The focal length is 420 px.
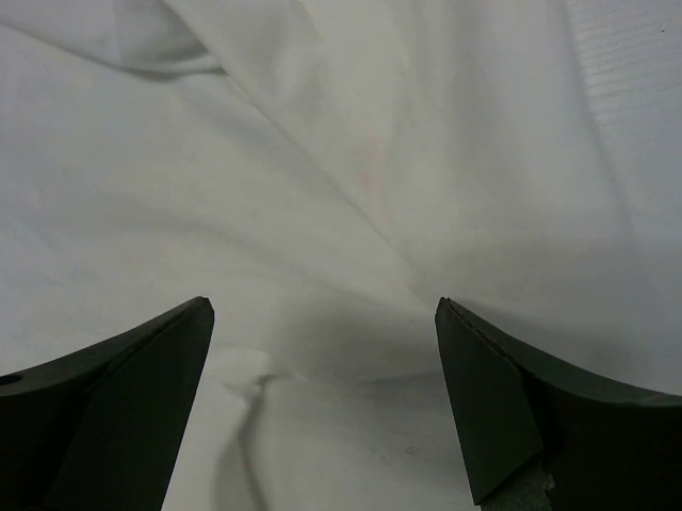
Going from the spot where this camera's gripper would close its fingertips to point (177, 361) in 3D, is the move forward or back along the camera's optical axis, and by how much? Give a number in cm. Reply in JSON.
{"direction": "back", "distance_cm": 3.2}

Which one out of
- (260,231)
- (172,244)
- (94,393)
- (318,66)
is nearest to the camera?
(94,393)

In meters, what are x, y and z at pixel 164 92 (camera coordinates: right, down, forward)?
(-0.096, -0.092, 0.224)

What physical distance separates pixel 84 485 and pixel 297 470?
175mm

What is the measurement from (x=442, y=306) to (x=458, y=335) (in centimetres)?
2.5

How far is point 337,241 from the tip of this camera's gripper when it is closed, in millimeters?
59

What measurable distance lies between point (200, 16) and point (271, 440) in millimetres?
230

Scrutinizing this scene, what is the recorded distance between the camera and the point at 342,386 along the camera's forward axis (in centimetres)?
21.4

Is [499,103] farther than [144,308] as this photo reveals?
No

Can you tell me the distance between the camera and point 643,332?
16.1 cm

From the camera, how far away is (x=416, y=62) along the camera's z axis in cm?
17.6

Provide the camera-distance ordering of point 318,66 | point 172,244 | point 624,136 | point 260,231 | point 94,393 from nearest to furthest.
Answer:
point 94,393
point 624,136
point 318,66
point 260,231
point 172,244

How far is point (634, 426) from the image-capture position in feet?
0.164

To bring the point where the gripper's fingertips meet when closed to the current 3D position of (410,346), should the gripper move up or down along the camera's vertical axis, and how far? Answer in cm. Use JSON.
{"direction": "down", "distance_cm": 2.3}

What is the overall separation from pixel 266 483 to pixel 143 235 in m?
0.164

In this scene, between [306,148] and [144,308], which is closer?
[306,148]

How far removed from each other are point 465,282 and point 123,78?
0.216 m

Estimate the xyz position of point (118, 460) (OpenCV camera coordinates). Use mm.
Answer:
(-47, 42, 88)

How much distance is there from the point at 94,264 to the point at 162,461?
199 mm

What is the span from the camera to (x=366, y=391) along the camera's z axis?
0.688 feet

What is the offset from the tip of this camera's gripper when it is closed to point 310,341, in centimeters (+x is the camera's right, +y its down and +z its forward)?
(-1.0, 2.4, 6.7)

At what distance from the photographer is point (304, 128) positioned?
19.9 centimetres

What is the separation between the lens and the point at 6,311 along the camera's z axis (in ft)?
1.009

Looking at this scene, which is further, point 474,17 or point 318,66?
point 318,66

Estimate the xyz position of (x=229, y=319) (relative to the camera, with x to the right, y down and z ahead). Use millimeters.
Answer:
(-62, 32, 233)

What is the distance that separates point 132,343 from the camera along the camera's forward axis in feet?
0.318

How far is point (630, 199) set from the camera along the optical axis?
0.510ft
